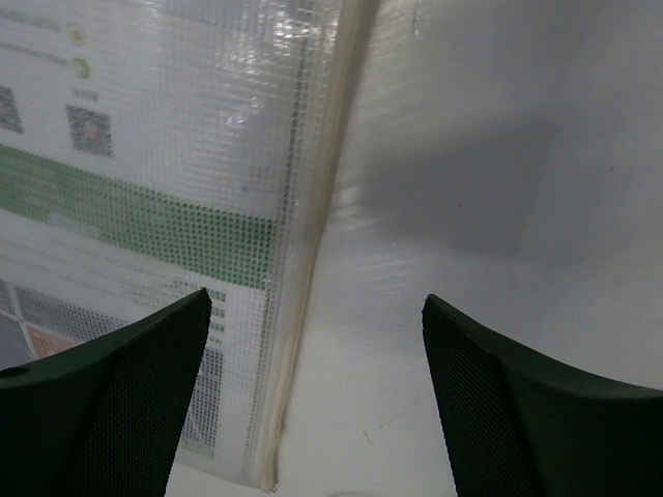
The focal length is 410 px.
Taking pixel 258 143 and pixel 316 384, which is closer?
pixel 258 143

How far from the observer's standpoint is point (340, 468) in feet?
0.859

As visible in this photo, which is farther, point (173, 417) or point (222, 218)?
point (222, 218)

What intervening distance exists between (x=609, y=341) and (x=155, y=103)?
0.697 ft

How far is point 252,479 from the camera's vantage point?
286 millimetres

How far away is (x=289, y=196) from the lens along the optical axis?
16.9 cm

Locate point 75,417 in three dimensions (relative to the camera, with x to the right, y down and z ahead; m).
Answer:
(-0.046, 0.030, 0.072)

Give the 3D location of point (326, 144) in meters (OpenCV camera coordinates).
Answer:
(-0.001, -0.042, 0.161)

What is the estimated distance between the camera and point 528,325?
18.0 cm

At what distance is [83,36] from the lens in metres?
0.147

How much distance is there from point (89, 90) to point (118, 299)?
0.361 ft

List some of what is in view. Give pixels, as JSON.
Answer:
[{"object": "clear mesh pouch", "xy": [155, 187]}]

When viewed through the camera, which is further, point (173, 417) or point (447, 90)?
point (447, 90)

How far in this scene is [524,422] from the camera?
0.070 meters

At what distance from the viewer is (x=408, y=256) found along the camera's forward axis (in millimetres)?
178

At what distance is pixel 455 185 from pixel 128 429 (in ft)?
0.438

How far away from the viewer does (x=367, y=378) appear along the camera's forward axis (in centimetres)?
21.8

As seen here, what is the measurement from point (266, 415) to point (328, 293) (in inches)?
3.79
